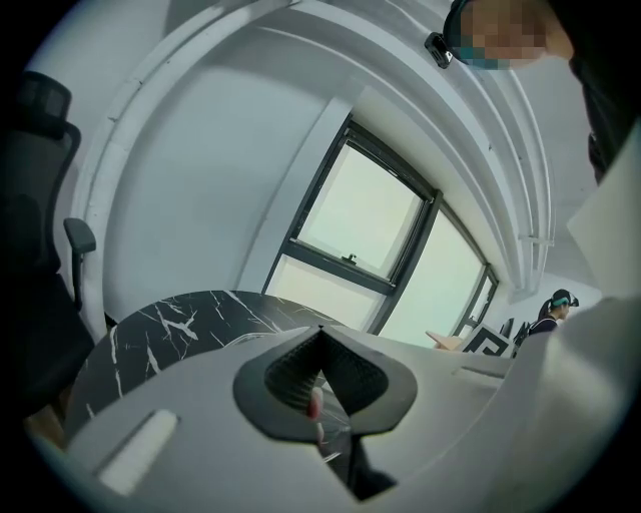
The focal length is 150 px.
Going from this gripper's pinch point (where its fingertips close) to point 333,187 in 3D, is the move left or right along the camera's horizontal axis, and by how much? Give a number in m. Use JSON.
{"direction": "right", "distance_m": 0.083}

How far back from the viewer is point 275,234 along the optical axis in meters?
0.539

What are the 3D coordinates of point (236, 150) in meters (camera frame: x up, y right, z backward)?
(0.383, -0.302, -0.454)

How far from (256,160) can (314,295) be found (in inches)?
33.11

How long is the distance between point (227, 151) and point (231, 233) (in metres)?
0.313

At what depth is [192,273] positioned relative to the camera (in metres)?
0.500

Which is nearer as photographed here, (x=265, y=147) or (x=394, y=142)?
(x=265, y=147)

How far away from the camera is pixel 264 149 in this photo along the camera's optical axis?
18.82 inches

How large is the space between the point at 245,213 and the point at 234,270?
0.218 m

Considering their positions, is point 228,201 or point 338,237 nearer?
point 228,201

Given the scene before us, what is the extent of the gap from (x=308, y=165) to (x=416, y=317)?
156.8 cm

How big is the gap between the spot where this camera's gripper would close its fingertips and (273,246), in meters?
0.476

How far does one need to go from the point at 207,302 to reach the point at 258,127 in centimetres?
63.1

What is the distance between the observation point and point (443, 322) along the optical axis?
1.452 metres

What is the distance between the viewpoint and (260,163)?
48.6 cm

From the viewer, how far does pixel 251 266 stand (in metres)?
0.540

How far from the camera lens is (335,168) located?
0.874m

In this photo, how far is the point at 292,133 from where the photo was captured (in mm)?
486

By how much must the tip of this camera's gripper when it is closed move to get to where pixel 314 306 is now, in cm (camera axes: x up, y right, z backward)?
(-31.2, -3.4, -91.6)

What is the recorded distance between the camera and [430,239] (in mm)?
1136

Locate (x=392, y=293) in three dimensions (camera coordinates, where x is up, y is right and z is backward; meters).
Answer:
(-0.299, 0.563, -1.070)

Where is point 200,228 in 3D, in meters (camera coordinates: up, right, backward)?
(0.095, -0.442, -0.479)

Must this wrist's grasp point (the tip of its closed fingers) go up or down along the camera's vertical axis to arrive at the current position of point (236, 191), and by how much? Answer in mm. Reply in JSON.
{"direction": "up", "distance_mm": 280}

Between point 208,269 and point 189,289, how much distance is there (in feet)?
0.450
